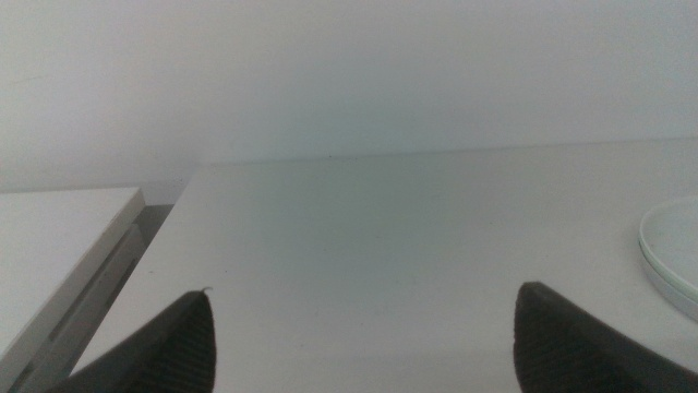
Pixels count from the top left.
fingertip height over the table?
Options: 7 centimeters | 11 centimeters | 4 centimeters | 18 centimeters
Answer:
18 centimeters
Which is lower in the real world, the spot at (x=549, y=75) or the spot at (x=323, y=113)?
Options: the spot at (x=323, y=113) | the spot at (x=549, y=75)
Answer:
the spot at (x=323, y=113)
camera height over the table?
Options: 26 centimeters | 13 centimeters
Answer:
26 centimeters
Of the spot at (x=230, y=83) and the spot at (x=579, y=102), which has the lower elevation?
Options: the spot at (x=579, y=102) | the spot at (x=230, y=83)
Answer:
the spot at (x=579, y=102)
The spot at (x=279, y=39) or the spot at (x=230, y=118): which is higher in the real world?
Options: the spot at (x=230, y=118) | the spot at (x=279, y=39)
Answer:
the spot at (x=279, y=39)
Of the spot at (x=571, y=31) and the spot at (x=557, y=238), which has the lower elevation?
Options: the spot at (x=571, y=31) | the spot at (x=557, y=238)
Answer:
the spot at (x=557, y=238)
